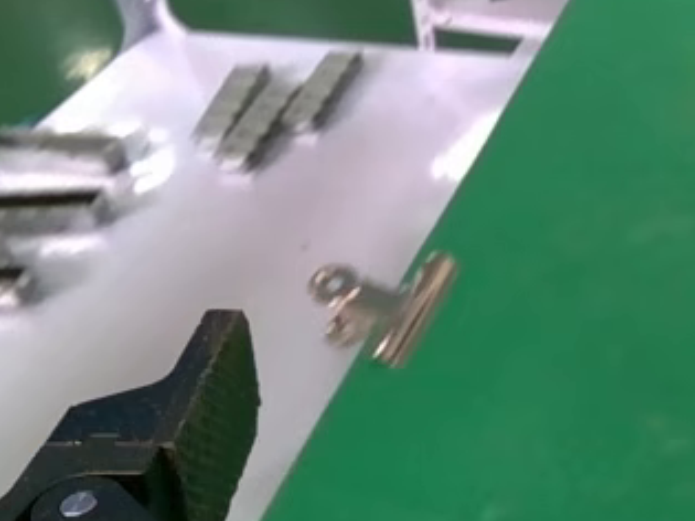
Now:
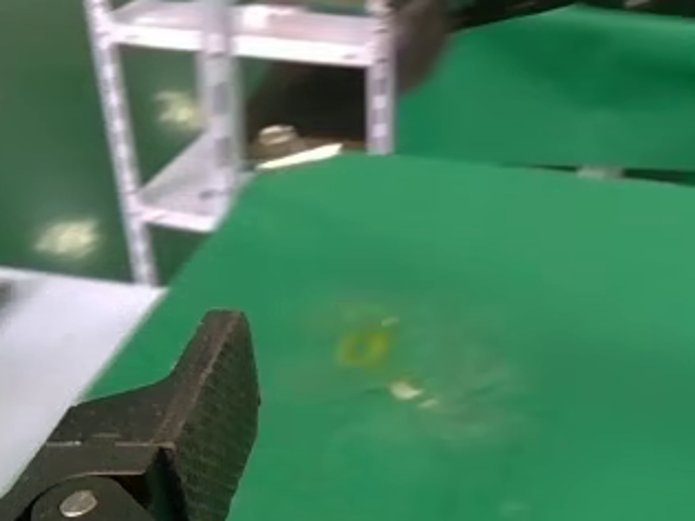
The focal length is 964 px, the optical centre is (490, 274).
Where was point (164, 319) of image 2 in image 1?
[558, 58]
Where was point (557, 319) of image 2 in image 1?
out of view
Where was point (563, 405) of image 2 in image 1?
out of view
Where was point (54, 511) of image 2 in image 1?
on the gripper
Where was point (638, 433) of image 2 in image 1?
out of view
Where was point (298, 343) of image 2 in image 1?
out of view
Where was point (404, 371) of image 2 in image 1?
out of view
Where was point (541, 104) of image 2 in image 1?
out of view
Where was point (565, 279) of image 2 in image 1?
out of view
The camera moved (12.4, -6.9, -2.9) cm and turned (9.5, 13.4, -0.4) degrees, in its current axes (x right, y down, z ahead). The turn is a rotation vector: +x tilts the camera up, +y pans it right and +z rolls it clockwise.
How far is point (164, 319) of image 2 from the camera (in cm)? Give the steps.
In image 1: (558, 58)
Lens distortion: small
With the camera's turn undone = (558, 58) rotated by (-9.5, -13.4, 0.4) degrees = (332, 220)
Shift in x = 332 − 164 = 168 px
Pixels from centre = 332 − 490 = -158 px
Depth = (focal length × move right − pixels from centre × move ahead) / shift = (964 × 12.4 − (-158) × (-2.9)) / 168 = (11953.6 − 458.2) / 168 = 11495.4 / 168 = 68.4 cm
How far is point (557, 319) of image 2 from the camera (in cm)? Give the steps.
In image 1: out of view, so can't triangulate
Estimated depth ≈ 71.7 cm
